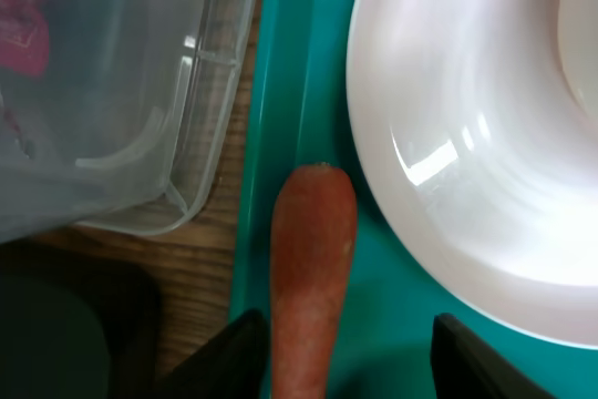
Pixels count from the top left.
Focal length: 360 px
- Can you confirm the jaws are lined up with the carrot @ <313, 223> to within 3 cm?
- Yes.
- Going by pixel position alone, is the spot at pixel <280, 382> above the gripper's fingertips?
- No.
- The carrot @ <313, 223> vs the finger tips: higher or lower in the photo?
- In the photo, the carrot @ <313, 223> appears higher than the finger tips.
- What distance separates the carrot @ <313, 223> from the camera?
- Along the camera's viewing axis, the carrot @ <313, 223> is 11.7 cm out.
